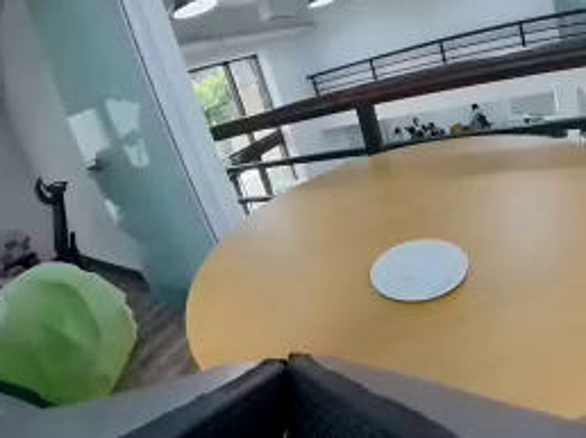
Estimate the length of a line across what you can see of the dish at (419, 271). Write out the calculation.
Real size: about 15.4 cm
Edge pixels: (370, 278), (467, 264)
Apparent size = sqrt((467 - 370)^2 + (278 - 264)^2) = 98 px
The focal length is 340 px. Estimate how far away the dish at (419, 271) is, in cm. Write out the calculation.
Depth = focal length * real size / apparent size = 340 * 15.4 / 98 = 53.4 cm
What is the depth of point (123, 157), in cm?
167.6
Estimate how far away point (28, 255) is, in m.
2.02
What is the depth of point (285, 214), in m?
0.94
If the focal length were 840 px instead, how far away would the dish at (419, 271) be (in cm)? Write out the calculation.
Depth = focal length * real size / apparent size = 840 * 15.4 / 98 = 132.0 cm
